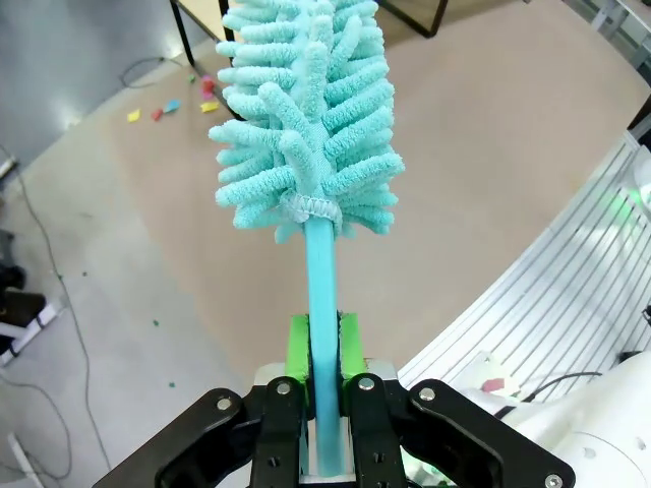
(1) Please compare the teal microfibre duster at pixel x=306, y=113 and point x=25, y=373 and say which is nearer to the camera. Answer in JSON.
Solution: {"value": "teal microfibre duster at pixel x=306, y=113"}
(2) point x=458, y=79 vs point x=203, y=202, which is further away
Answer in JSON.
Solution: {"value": "point x=458, y=79"}
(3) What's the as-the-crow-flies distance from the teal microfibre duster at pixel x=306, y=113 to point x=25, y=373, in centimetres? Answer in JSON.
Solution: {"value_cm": 182.3}
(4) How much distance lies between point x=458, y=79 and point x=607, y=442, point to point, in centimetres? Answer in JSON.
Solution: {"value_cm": 59.8}
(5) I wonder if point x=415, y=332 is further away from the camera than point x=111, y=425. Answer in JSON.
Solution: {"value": false}
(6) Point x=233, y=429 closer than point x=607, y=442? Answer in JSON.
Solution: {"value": true}
